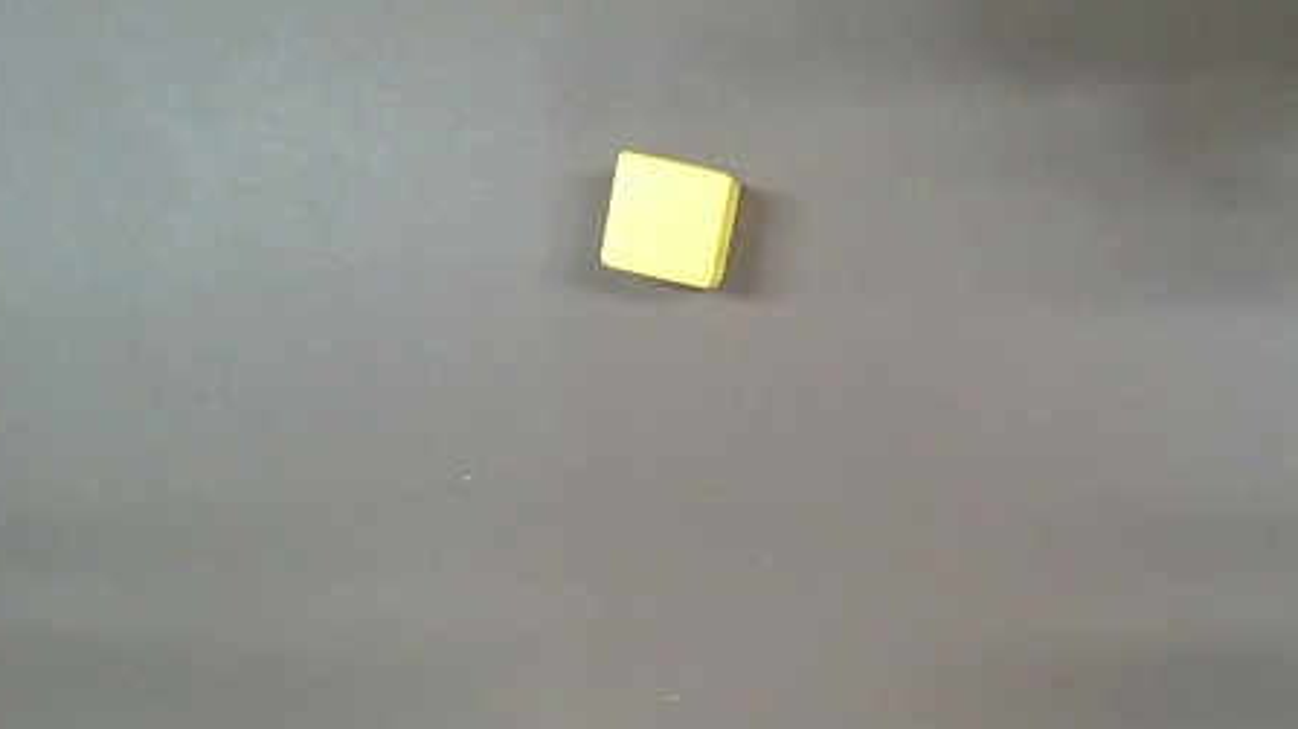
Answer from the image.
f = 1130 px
How wide does the yellow block located at column 669, row 210 measure (cm)? Tell me briefly.
Probably around 5.3 centimetres.
